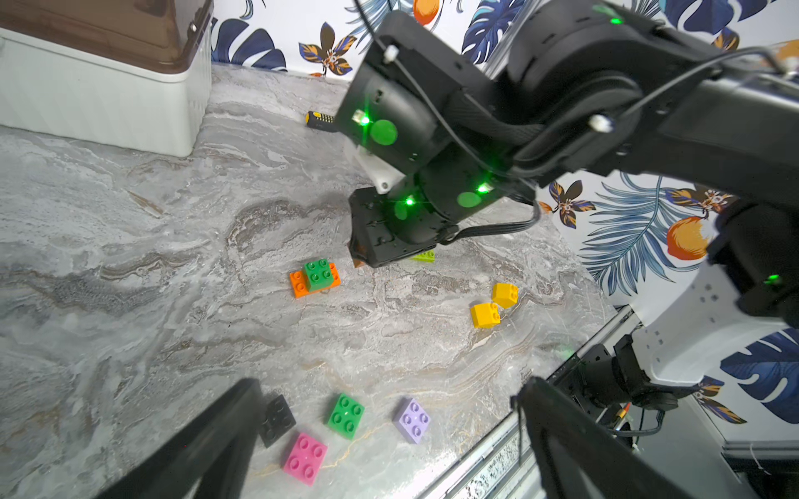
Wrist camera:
Which one, up or down in the camera frame, makes the tool point straight at the green square brick seen at (345, 418)?
Answer:
Down
How far to the left or right of where the gripper is pointing is the green square brick seen at (345, 418)? Roughly is fine.
Answer:
Left by 5 centimetres
Based on the wrist camera, what up or down move of the end effector aligns it with the pink square brick seen at (306, 458)? Roughly is fine.
Answer:
Down by 22 centimetres
How far away along the pointing direction is the pink square brick seen at (306, 458) from the gripper fingertips? Roughly is fine.
Answer:
About 9 centimetres
Distance the end effector must still advance to draw even with the green square brick seen at (345, 418)? Roughly is fine.
Answer:
About 13 centimetres
On which side, left or right, of the fingers is the pink square brick seen at (306, 458)?
Answer:
Left
